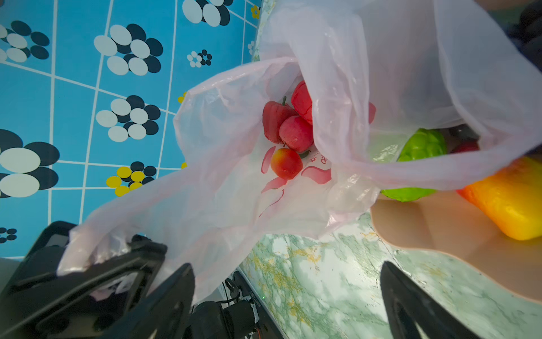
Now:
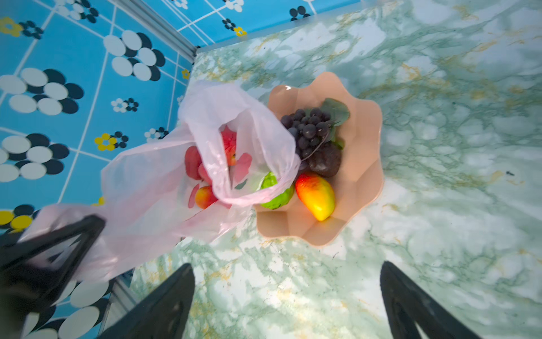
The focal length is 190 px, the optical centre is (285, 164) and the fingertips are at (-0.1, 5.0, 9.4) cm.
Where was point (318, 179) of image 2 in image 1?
[528, 164]
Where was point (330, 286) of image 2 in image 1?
[501, 335]
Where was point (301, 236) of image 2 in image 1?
[463, 257]
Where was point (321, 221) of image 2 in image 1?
[518, 241]
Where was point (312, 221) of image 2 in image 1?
[487, 234]
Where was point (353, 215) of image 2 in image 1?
out of view
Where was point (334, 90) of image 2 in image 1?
out of view
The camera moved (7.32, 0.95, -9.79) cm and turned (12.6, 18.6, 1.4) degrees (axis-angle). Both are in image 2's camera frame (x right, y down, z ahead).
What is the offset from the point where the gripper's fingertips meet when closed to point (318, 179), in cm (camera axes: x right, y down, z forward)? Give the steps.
In image 1: (528, 164)
Lens distortion: small
With the camera's turn undone = (528, 164) rotated by (-12.6, -18.6, -1.4) degrees = (413, 197)
Shift in x = 413 - 318 = 95 px
Pixels from centre = 413 - 285 = 128 px
Depth = (focal length * move right - pixels from centre * move ahead) / shift = (190 * 7.32 - 128 * (-9.79)) / 95 = (1390.8 - (-1253.12)) / 95 = 2643.92 / 95 = 27.8 cm
Right of the camera ≈ 4.8 cm
Down from the camera ≈ 2.0 cm
Offset = (right, down, depth) - fingertips = (4.8, 2.0, 27.8) - (-0.1, 5.0, 9.4) = (4.9, -3.0, 18.4) cm
Between the fingers? no
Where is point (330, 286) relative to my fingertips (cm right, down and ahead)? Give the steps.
In image 1: (501, 335)
Lens distortion: small
With the camera's turn undone = (501, 335) rotated by (-12.6, -18.6, -1.4) degrees = (426, 356)
Shift in x = 426 - 330 = 96 px
Pixels from centre = 426 - 285 = 141 px
Depth = (focal length * move right - pixels from centre * move ahead) / shift = (190 * 7.32 - 141 * (-9.79)) / 96 = (1390.8 - (-1380.39)) / 96 = 2771.19 / 96 = 28.9 cm
Right of the camera ≈ 6.8 cm
Down from the camera ≈ 17.4 cm
Offset = (right, down, depth) - fingertips = (6.8, 17.4, 28.9) - (-0.1, 5.0, 9.4) = (6.9, 12.4, 19.5) cm
Between the fingers? no
